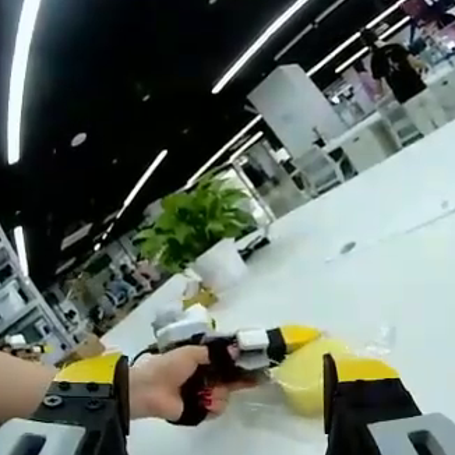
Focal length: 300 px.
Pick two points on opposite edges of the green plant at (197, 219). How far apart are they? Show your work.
True span ~ 36.2 cm
Edge pixels: (143, 250), (243, 193)
Span in pixels = sqrt((243 - 143)**2 + (250 - 193)**2) = 115 px
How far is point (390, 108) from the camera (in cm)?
247.2
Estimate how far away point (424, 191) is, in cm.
48.8
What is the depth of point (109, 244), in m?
5.34
